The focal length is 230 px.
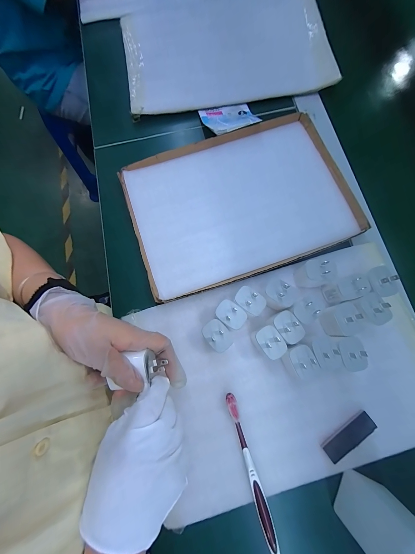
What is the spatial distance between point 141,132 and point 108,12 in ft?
1.07

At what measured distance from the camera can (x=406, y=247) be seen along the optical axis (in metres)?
1.48

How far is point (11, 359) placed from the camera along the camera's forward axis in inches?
7.46

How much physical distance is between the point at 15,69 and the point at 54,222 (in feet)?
2.35

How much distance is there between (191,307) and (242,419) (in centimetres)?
16.8

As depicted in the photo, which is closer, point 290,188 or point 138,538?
point 138,538

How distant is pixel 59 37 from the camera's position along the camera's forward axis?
0.62m

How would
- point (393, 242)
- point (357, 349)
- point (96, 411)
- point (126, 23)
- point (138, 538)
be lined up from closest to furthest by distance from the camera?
point (138, 538) → point (96, 411) → point (357, 349) → point (126, 23) → point (393, 242)

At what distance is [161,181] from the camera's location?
39.4 centimetres

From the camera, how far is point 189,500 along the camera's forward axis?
11.14 inches

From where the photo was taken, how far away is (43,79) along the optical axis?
69.3 centimetres

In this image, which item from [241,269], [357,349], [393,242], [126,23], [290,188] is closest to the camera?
[357,349]

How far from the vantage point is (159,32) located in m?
0.49

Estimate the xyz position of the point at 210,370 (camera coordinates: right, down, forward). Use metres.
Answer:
(0.004, 0.133, 0.324)

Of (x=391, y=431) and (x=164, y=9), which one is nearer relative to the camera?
(x=391, y=431)

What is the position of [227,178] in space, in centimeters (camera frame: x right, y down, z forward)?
(3.5, -17.2, 39.7)

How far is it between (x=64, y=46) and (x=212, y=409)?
0.99m

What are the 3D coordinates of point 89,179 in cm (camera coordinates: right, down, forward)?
(-61.8, -50.6, 118.4)

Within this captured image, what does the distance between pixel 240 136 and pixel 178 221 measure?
0.20 meters

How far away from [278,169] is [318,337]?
11.52 inches

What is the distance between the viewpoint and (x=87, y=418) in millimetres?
226

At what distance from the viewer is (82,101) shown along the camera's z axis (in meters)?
0.71
